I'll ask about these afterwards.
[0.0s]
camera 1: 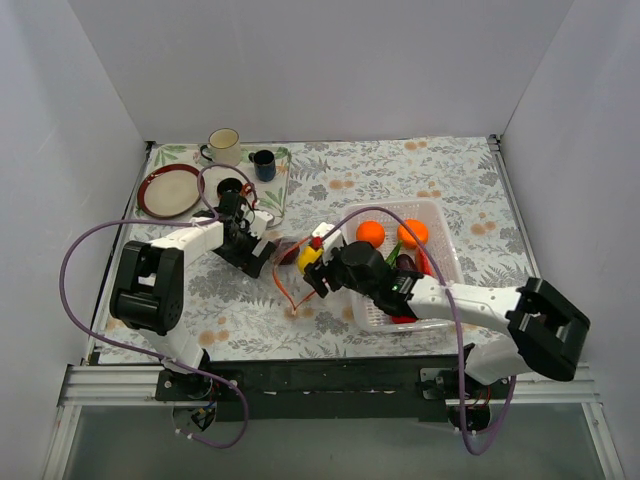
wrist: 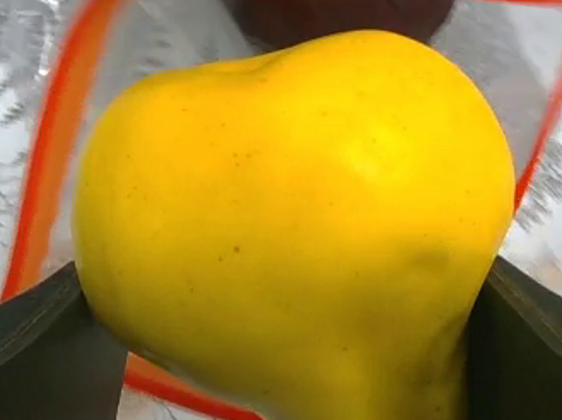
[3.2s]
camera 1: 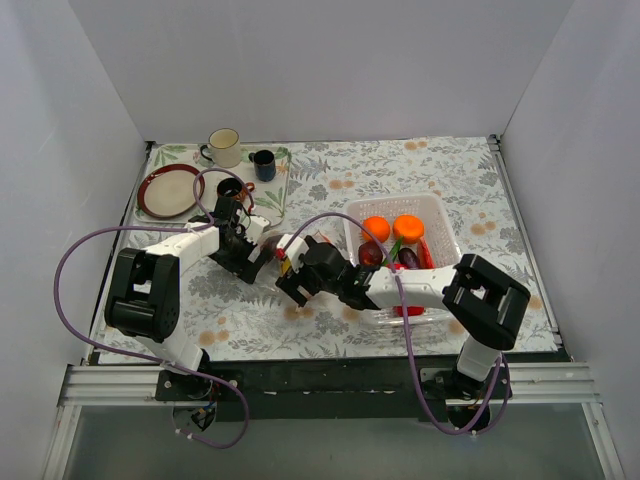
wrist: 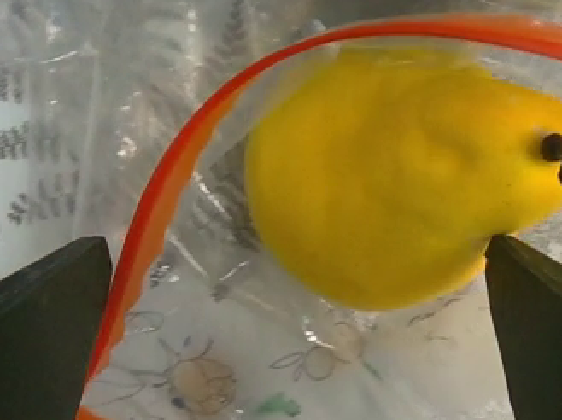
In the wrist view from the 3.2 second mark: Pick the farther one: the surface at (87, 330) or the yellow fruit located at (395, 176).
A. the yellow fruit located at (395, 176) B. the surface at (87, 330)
A
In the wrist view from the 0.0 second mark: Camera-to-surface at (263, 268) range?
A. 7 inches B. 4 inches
B
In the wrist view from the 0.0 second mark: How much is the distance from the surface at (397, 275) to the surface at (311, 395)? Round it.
1 inch
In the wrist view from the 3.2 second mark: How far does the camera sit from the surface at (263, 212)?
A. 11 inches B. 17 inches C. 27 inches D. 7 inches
D
